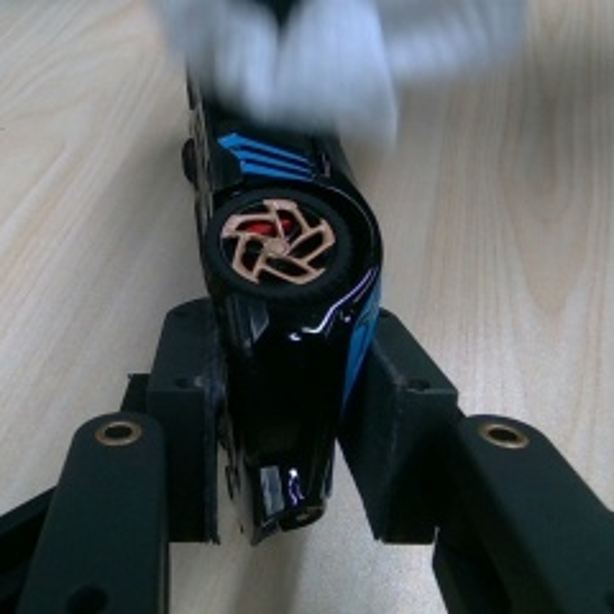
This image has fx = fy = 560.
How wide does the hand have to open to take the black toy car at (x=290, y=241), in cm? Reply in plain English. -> The estimated width of the black toy car at (x=290, y=241) is 2.1 cm.
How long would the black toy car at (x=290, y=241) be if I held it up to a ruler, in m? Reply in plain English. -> Based on the photo, the length of the black toy car at (x=290, y=241) is estimated at 0.058 m.
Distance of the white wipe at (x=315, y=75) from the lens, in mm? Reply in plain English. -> Measured from the camera, the white wipe at (x=315, y=75) is 94 mm away.
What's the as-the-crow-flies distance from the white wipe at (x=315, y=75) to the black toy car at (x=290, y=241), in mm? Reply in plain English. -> Taking depth into account, the white wipe at (x=315, y=75) and the black toy car at (x=290, y=241) are 37 mm apart.
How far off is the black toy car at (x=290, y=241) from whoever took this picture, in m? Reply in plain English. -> The estimated depth of the black toy car at (x=290, y=241) from the camera is 0.074 m.
